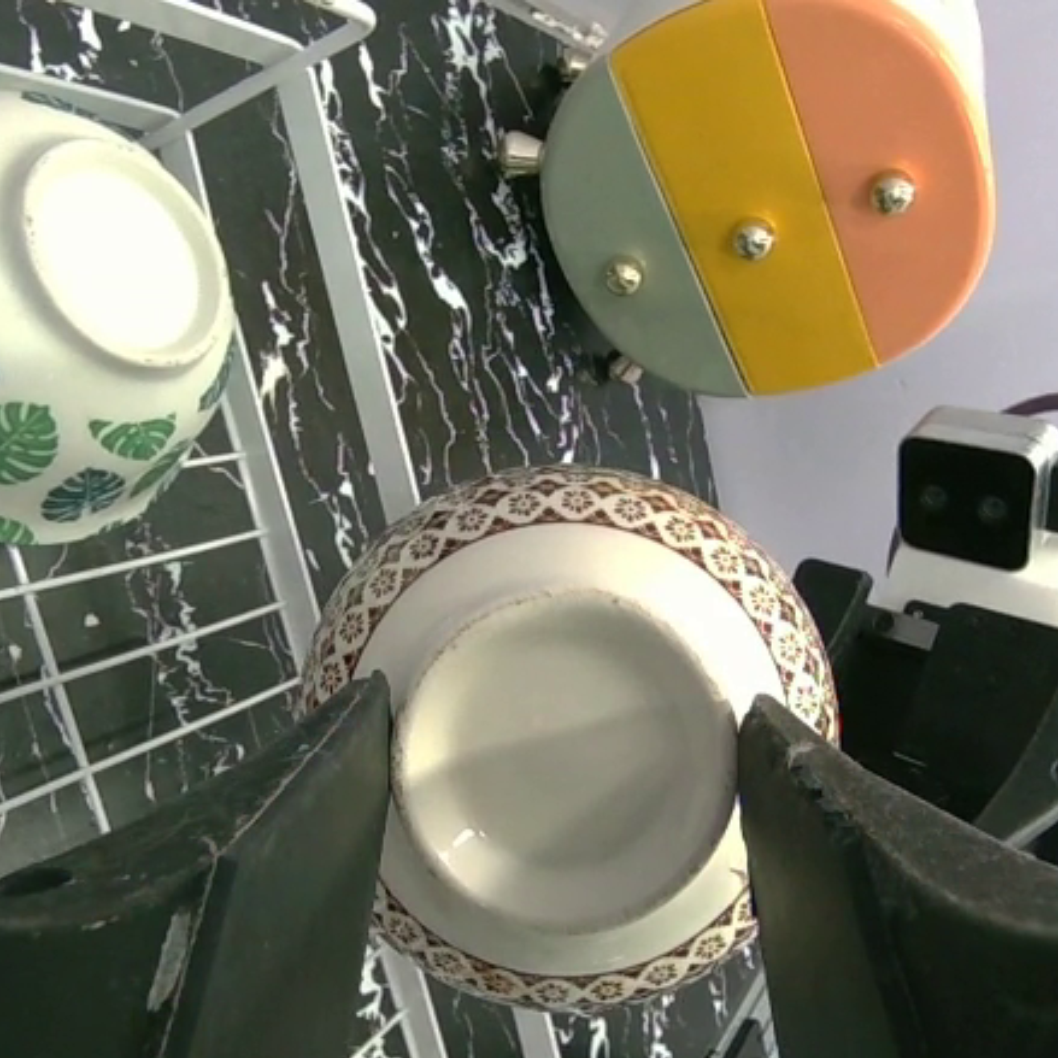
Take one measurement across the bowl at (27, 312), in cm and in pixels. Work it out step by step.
Actual size ~ 10.7 cm
Opposite edges: (27, 95), (27, 543)
Size in the image = 543 - 95 = 448 px
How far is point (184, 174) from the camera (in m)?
0.30
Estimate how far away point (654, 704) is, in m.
0.15
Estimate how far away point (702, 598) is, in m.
0.16
